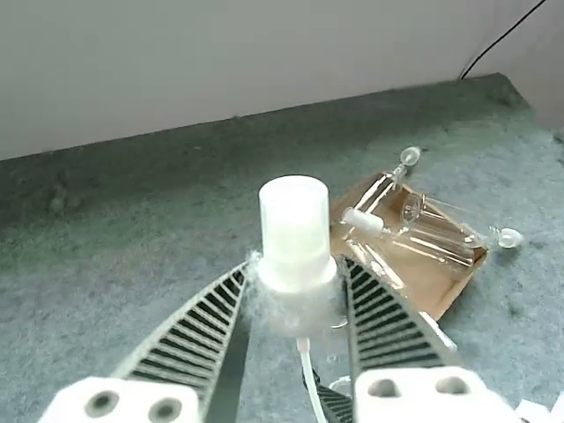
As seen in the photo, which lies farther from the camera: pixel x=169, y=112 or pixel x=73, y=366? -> pixel x=169, y=112
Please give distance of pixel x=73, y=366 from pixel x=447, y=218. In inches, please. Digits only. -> 16.2
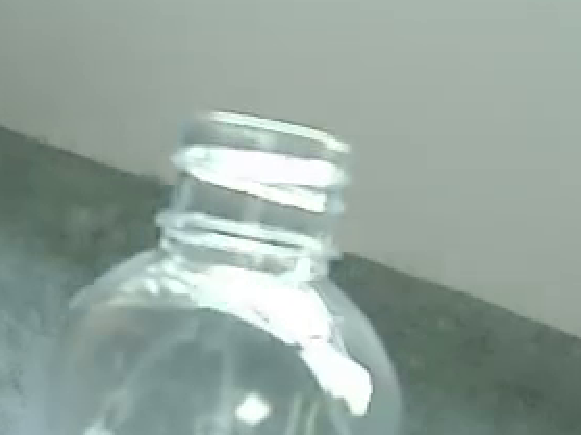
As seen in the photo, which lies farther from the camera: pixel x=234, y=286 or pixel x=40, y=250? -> pixel x=40, y=250
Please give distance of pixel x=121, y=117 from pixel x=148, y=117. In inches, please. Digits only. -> 0.7
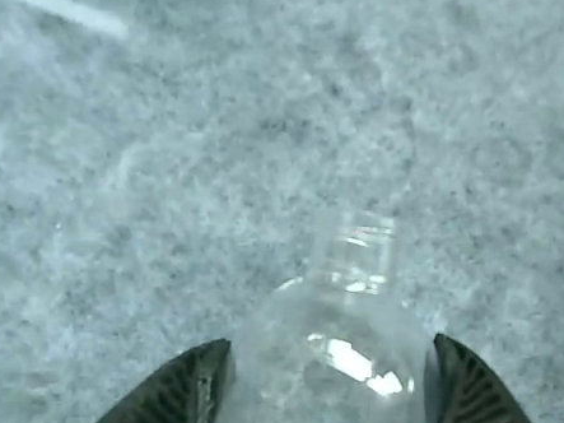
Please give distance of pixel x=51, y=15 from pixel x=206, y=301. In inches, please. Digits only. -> 2.6
